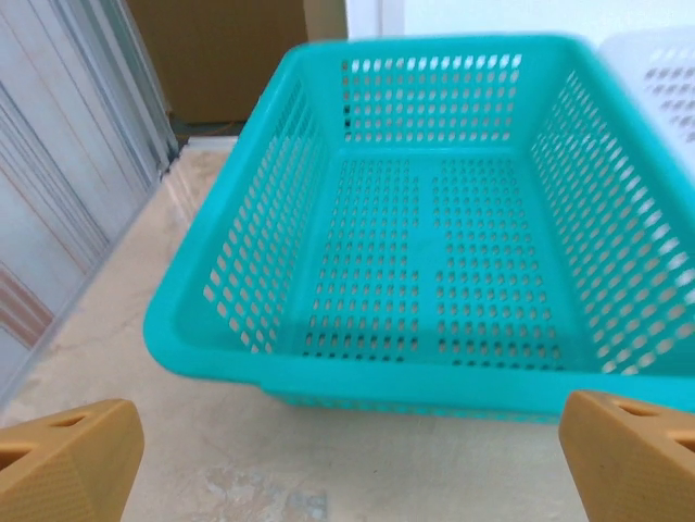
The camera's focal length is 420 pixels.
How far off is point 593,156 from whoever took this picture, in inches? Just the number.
11.6

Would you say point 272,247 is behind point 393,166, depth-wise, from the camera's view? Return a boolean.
false

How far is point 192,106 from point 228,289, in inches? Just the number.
76.7

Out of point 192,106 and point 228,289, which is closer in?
point 228,289

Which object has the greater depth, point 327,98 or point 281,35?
point 281,35

